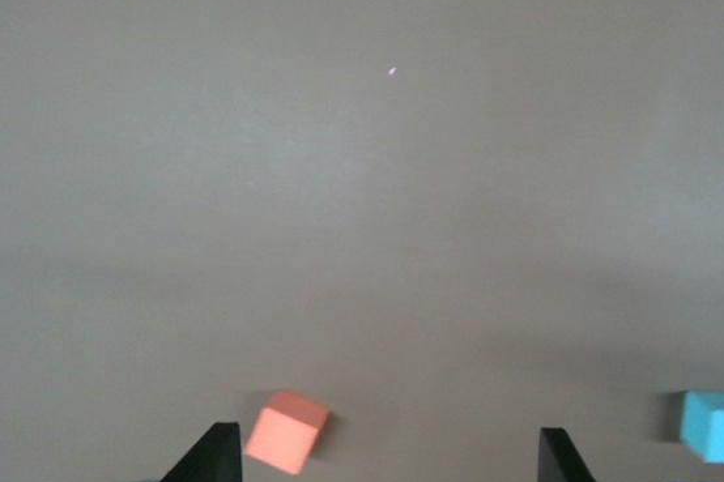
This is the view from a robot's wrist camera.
the pink cube at column 289, row 426 left-right offset relative to the gripper = 13.6 cm left
jaw tips to the pink cube at column 289, row 426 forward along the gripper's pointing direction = 37.8 cm
